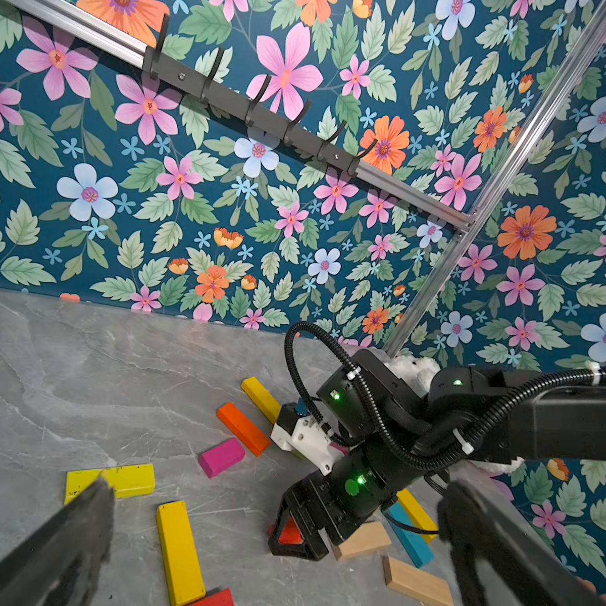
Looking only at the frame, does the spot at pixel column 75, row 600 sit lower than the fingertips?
Yes

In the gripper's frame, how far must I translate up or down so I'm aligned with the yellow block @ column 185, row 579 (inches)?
Down by 11 in

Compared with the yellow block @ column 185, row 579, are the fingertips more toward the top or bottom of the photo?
Top

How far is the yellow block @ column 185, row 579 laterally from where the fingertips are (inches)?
Left by 4 in

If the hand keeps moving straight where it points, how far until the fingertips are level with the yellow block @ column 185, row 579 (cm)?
12 cm

